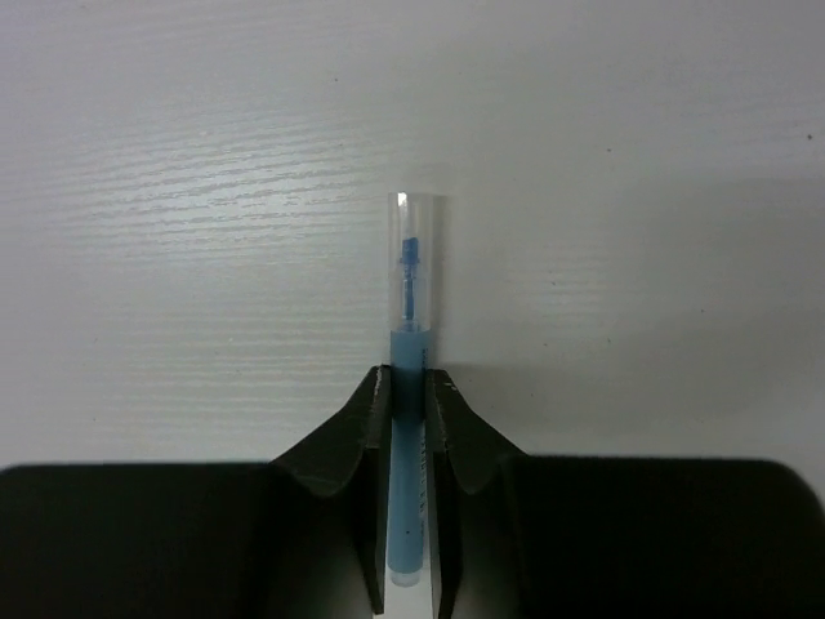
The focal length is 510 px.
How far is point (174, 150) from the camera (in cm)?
15.2
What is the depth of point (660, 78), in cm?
13.3
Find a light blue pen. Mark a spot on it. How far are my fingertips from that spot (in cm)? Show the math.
Where the fingertips would meet: at (408, 378), depth ≈ 14.9 cm
Light blue pen: at (410, 209), depth ≈ 14.5 cm
Forward = object depth − fingertip depth = 14.5 − 14.9 = -0.4 cm
Right of the fingertips ≈ 0.1 cm
Down from the fingertips ≈ -4.9 cm
Distance = √(forward² + right² + down²) = √((-0.4)² + 0.1² + (-4.9)²) = 4.9 cm
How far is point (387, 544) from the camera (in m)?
0.153
